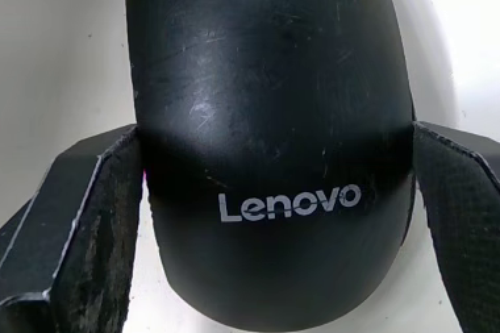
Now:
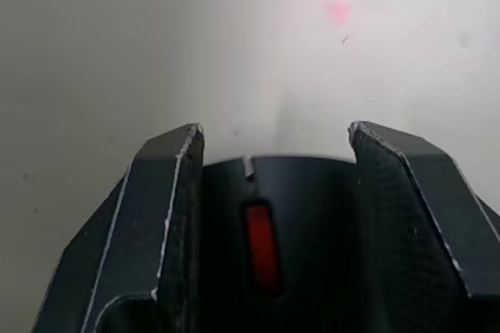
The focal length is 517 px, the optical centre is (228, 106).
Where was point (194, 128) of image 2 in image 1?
on the gripper
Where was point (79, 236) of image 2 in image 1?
on the gripper
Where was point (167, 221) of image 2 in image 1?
on the gripper
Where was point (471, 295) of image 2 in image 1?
on the gripper
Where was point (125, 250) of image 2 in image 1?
on the gripper
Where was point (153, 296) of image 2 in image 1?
on the gripper
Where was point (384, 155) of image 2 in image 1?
on the gripper
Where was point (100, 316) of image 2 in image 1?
on the gripper
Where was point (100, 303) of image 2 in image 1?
on the gripper
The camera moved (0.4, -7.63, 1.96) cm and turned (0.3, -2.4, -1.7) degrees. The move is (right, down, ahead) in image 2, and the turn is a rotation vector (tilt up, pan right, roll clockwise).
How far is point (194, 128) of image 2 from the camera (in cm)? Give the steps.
Match in image 1: it moves with the camera, so can't triangulate
Estimated depth ≈ 10.0 cm
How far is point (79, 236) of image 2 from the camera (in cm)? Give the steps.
Match in image 1: it moves with the camera, so can't triangulate
Estimated depth ≈ 6.6 cm
